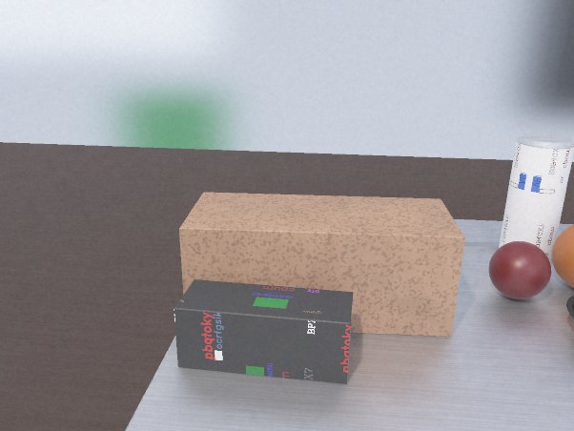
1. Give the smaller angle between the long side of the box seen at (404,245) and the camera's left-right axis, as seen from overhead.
Roughly 4 degrees.
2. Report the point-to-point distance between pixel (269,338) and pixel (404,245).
Roughly 0.126 m.
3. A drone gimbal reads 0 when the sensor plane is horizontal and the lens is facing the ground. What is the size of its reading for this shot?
Roughly 70 degrees.
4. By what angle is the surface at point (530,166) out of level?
Roughly 90 degrees.
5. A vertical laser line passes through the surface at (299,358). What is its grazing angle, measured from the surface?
Roughly 0 degrees.
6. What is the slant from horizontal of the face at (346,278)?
Roughly 90 degrees.
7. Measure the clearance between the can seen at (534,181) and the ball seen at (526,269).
Roughly 0.031 m.
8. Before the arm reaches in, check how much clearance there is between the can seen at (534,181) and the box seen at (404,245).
Roughly 0.098 m.
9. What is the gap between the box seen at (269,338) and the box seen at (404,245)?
Roughly 0.011 m.
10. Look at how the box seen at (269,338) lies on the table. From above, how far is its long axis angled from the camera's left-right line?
Roughly 9 degrees.
